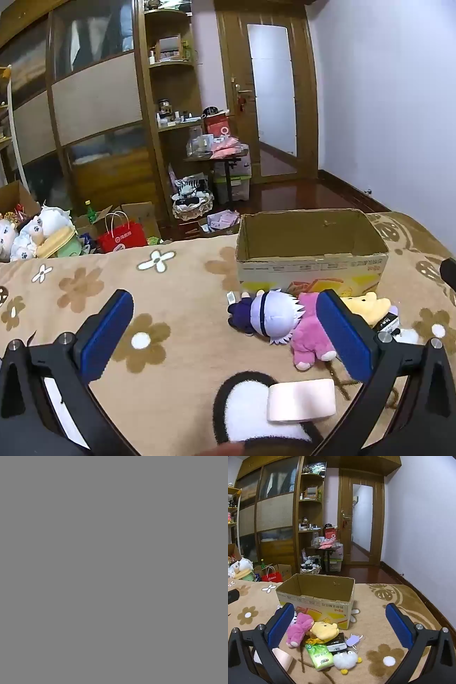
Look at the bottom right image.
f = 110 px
Taking depth into account, pixel (352, 518) and the white fluffy chick near (347, 660) are 2063 mm apart.
Checking the tan flowered blanket near (375, 613) against the white fluffy chick near (347, 660), the farther from the camera turns out to be the tan flowered blanket.
From the viewpoint of this photo, the cluttered side table near (328, 559) is 1464 mm away.
Between the pink plush near (299, 628) and the red bag near (272, 577), the greater distance from the camera belongs to the red bag.
Comparing the open cardboard box near (316, 601) and the green tissue pack near (320, 656), the more distant object is the open cardboard box.
Between the dark tissue pack near (337, 642) and pixel (302, 624), the one that comes first in depth is the dark tissue pack near (337, 642).
